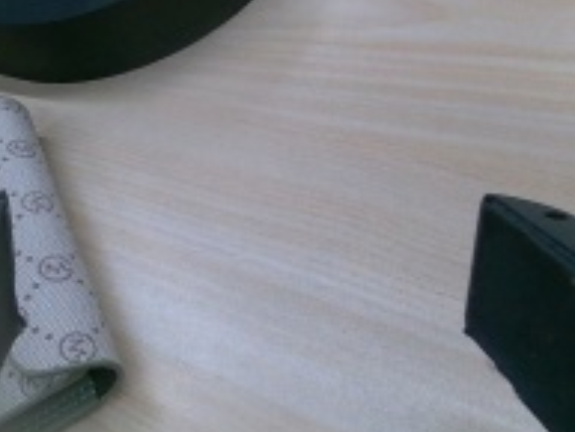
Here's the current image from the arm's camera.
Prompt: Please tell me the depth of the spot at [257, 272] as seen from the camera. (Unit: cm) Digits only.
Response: 17.4

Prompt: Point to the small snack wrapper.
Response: No small snack wrapper in view

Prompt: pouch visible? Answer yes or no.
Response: Yes

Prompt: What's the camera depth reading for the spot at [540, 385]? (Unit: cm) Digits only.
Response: 9.1

